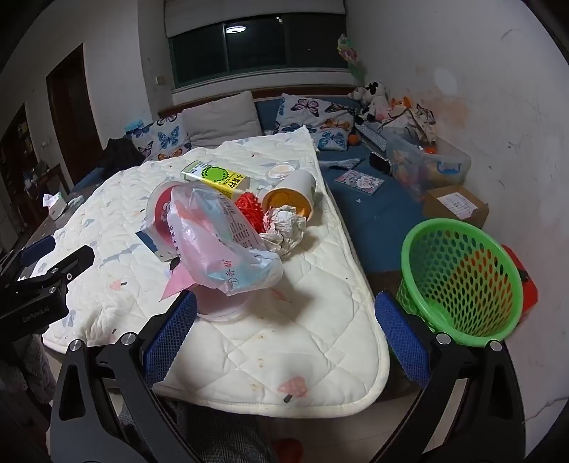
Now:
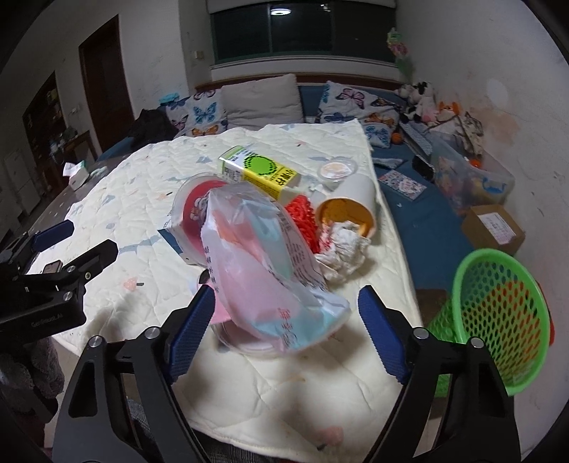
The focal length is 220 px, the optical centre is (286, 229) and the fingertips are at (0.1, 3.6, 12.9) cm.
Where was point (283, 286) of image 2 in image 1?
[227, 247]
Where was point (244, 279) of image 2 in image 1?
[197, 242]
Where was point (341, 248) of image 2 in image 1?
[281, 226]
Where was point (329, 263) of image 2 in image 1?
[272, 238]
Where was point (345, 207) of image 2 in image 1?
[289, 198]
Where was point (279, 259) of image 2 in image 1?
[222, 228]
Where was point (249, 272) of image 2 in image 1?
[201, 238]
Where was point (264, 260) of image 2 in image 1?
[212, 231]
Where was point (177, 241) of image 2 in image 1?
[153, 240]
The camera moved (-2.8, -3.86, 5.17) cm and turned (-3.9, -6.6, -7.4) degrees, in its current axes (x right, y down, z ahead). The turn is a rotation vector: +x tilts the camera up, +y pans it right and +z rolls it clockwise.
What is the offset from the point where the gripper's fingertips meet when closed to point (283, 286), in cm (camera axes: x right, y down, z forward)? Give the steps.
Same point in image 1: (227, 247)
Lens distortion: small
Without the rotation = (227, 247) rotated by (3.9, 6.6, 7.4) degrees = (253, 226)
Disparity in y = 226 − 286 = -60 px
Pixels from centre = 226 − 229 = -3 px
Depth = (focal length × move down − pixels from centre × move ahead) ÷ disparity = (220 × (-3.86) − (-3) × 5.17) ÷ (-60) = (-849.2 − (-15.51)) ÷ (-60) = -833.69 ÷ (-60) = 13.9 cm
Right of the camera = (x − centre x) × depth ÷ focal length = (283 − 286) × 13.9 ÷ 220 = -0.2 cm
Down from the camera = (y − centre y) × depth ÷ focal length = (286 − 229) × 13.9 ÷ 220 = 3.6 cm
From the fingertips = (right, down, depth) − fingertips = (-0.2, 3.6, 13.9) − (0.1, 3.6, 12.9) = (-0.3, 0.0, 1.0) cm
Would the fingertips close on that exact spot? maybe
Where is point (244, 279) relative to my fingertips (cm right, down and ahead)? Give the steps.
Same point in image 1: (197, 242)
Lens distortion: small
Without the rotation = (197, 242) rotated by (3.9, 6.6, 7.4) degrees = (225, 217)
Disparity in y = 217 − 279 = -62 px
Pixels from centre = 217 − 229 = -12 px
Depth = (focal length × move down − pixels from centre × move ahead) ÷ disparity = (220 × (-3.86) − (-12) × 5.17) ÷ (-62) = (-849.2 − (-62.04)) ÷ (-62) = -787.16 ÷ (-62) = 12.7 cm
Right of the camera = (x − centre x) × depth ÷ focal length = (244 − 286) × 12.7 ÷ 220 = -2.4 cm
Down from the camera = (y − centre y) × depth ÷ focal length = (279 − 229) × 12.7 ÷ 220 = 2.9 cm
From the fingertips = (right, down, depth) − fingertips = (-2.4, 2.9, 12.7) − (0.1, 3.6, 12.9) = (-2.5, -0.7, -0.2) cm
Would the fingertips close on that exact spot? maybe
